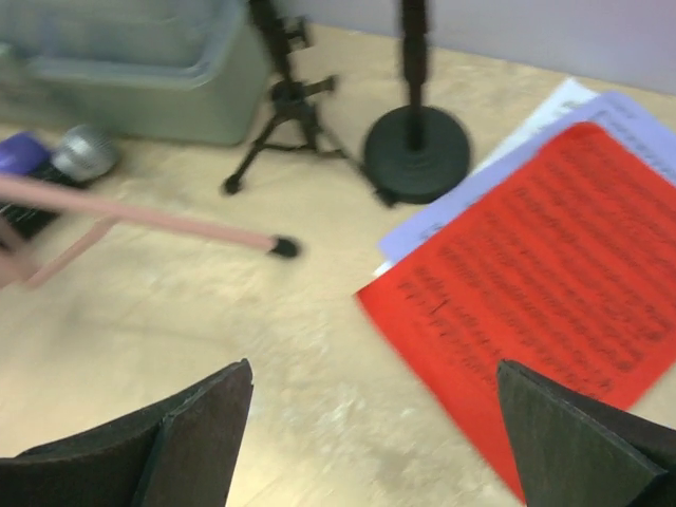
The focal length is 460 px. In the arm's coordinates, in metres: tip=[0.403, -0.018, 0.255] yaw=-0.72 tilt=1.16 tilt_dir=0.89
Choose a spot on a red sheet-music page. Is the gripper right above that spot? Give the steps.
Red sheet-music page: at (582, 274)
Going straight down, the gripper lands at: (402, 429)
Error right in the picture ≈ 0.161 m
Error up in the picture ≈ 0.124 m
Picture right, in the arm's axes = (cos(yaw), sin(yaw)) = (cos(-0.72), sin(-0.72)) = (0.752, -0.659)
Picture up, in the arm's axes = (-sin(yaw), cos(yaw)) = (0.659, 0.752)
Move = error right · picture right + error up · picture up = 0.161 · (0.752, -0.659) + 0.124 · (0.659, 0.752) = (0.203, -0.013) m
Target = tip + move = (0.403, -0.018) + (0.203, -0.013) = (0.606, -0.031) m
Length of the move = √(0.203² + (-0.013)²) = 0.203 m
Lined up (within 0.02 m)? 0.203 ≥ 0.02, so no
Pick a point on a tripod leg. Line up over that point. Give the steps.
Tripod leg: at (231, 187)
Going straight down, the gripper lands at: (402, 429)
Error right in the picture ≈ -0.162 m
Error up in the picture ≈ 0.225 m
Picture right, in the arm's axes = (cos(yaw), sin(yaw)) = (cos(-0.72), sin(-0.72)) = (0.752, -0.659)
Picture up, in the arm's axes = (-sin(yaw), cos(yaw)) = (0.659, 0.752)
Move = error right · picture right + error up · picture up = -0.162 · (0.752, -0.659) + 0.225 · (0.659, 0.752) = (0.026, 0.276) m
Target = tip + move = (0.403, -0.018) + (0.026, 0.276) = (0.429, 0.258) m
Length of the move = √(0.026² + 0.276²) = 0.277 m
Lined up already (within 0.02 m)? 0.277 ≥ 0.02, so no
